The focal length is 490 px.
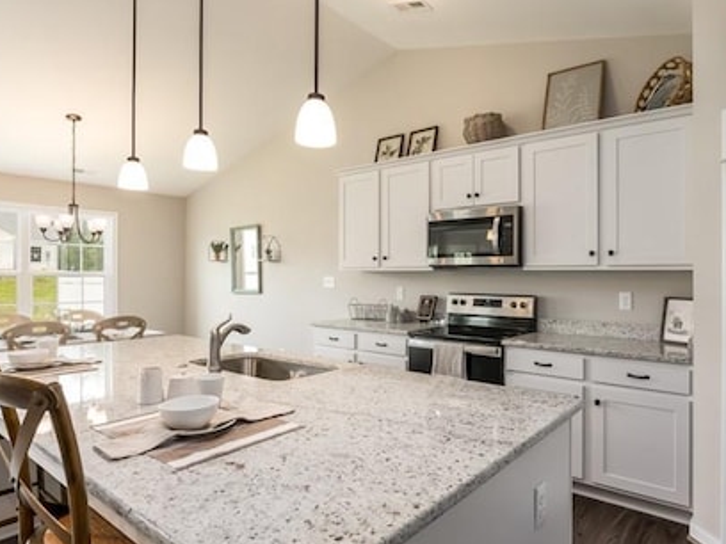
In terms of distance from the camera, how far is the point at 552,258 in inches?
122

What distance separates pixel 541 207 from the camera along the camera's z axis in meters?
3.14

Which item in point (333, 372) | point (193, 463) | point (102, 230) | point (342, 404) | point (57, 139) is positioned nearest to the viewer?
point (193, 463)

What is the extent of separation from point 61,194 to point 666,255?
231 inches

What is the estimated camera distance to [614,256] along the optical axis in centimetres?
281

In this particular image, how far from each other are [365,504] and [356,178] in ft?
12.0

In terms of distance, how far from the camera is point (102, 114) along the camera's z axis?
4500 millimetres

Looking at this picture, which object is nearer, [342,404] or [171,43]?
[342,404]

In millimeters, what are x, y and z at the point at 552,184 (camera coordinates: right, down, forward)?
(1222, -558, 3084)

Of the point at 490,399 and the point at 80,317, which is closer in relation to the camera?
the point at 490,399

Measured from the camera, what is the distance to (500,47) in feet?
12.1

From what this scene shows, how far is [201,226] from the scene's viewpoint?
6.47 metres

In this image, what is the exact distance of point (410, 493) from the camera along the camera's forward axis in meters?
0.92

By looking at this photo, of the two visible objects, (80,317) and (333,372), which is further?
(80,317)

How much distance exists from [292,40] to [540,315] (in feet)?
9.47

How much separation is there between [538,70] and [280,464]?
3.35 metres

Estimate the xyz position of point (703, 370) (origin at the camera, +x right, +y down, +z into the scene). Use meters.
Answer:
(1.61, 0.47, 2.20)

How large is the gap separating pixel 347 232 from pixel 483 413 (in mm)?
3154

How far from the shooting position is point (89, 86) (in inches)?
162

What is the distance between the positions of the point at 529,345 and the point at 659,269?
84 centimetres

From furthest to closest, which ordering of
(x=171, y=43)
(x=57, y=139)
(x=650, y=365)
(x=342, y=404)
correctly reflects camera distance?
(x=57, y=139) > (x=171, y=43) > (x=650, y=365) > (x=342, y=404)

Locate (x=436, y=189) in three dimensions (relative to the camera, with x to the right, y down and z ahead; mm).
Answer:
(576, -621, 3732)

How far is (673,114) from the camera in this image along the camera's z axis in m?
2.57
